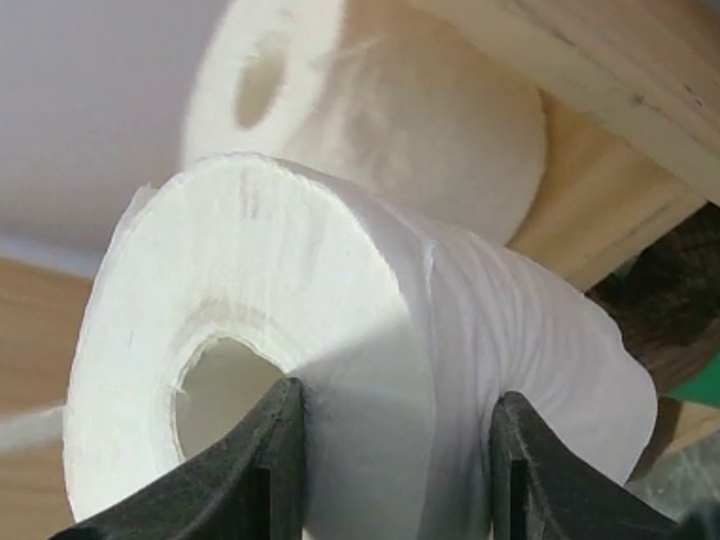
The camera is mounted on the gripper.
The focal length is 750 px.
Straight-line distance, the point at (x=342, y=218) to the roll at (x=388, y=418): 0.04 m.
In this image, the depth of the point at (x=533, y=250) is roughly 0.28 m.
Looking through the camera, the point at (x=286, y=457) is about 0.12 m away.
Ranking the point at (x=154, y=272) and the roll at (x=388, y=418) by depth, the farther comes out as the point at (x=154, y=272).
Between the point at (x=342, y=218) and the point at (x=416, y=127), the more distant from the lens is the point at (x=416, y=127).
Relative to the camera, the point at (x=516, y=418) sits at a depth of 0.12 m.
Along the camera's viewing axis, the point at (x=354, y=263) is 0.14 m out.
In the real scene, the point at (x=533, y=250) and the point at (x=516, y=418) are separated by 0.17 m, point to point.
